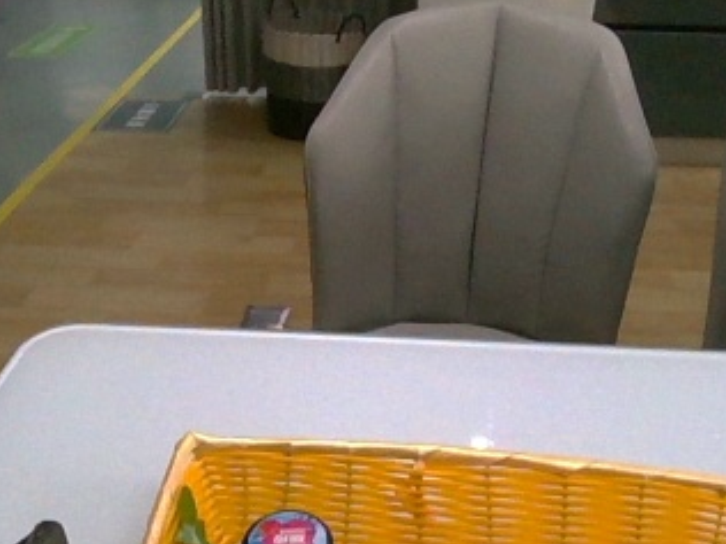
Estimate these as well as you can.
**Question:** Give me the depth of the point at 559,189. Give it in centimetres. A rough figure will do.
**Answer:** Its depth is about 105 centimetres.

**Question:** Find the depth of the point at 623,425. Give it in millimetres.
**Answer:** Roughly 707 millimetres.

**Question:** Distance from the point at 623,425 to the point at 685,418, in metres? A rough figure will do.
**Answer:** Roughly 0.05 metres in a straight line.

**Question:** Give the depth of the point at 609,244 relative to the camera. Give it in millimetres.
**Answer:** Estimated at 1024 millimetres.

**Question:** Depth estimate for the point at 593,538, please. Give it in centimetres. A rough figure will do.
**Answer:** Its depth is about 53 centimetres.

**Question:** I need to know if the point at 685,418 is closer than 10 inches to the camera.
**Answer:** No

